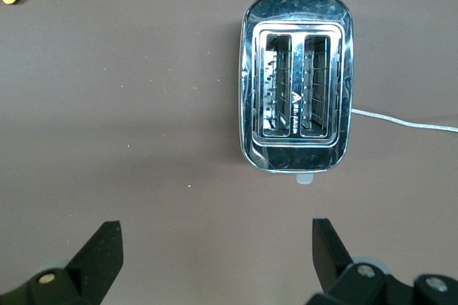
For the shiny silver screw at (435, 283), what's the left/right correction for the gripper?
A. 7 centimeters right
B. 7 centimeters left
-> A.
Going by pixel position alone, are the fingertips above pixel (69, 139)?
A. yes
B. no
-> B.
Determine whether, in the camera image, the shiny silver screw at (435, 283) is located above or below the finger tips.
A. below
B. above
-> A.
